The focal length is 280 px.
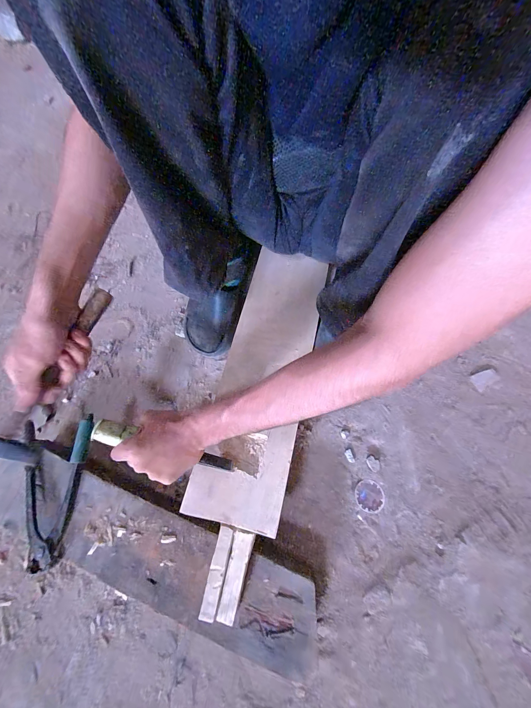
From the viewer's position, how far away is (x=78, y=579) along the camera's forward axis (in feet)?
1.512

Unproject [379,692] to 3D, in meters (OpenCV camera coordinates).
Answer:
(0.167, 0.494, 0.416)

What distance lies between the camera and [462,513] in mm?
519

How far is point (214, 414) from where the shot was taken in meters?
0.342

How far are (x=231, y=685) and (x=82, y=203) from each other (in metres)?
0.705

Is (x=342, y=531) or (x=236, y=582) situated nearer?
(x=236, y=582)

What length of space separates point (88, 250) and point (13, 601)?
0.563m

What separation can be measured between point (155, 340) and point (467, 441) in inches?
26.92

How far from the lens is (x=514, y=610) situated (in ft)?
1.482

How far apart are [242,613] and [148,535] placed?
0.553ft

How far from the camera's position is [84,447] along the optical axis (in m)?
0.463

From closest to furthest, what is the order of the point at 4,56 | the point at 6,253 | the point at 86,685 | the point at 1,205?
the point at 86,685 < the point at 6,253 < the point at 1,205 < the point at 4,56

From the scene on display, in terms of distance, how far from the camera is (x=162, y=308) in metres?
0.646

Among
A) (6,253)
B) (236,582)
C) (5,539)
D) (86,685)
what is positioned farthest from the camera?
(6,253)

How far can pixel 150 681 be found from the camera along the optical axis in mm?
422

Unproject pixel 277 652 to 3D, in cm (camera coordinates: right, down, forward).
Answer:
(1.6, 39.8, 38.0)

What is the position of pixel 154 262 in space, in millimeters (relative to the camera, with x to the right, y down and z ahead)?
(-268, -220, 685)

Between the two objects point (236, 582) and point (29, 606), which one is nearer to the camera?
point (236, 582)

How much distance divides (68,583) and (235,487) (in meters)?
0.331

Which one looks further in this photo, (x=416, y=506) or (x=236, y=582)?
(x=416, y=506)

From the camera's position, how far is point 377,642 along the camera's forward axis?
0.439 m

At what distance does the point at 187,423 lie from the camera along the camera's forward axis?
0.365 m

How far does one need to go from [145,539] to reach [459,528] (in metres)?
0.529
